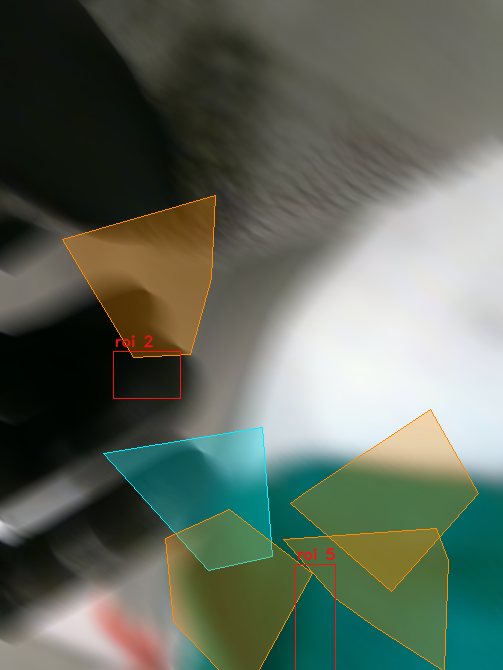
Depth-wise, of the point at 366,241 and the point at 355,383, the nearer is the point at 366,241.
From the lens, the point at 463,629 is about 27.2 cm away.
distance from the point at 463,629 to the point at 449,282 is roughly 13.9 cm
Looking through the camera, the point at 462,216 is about 20.8 cm away.
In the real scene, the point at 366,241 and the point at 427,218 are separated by 2.0 cm, point to point.
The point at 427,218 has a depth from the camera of 21.0 cm.
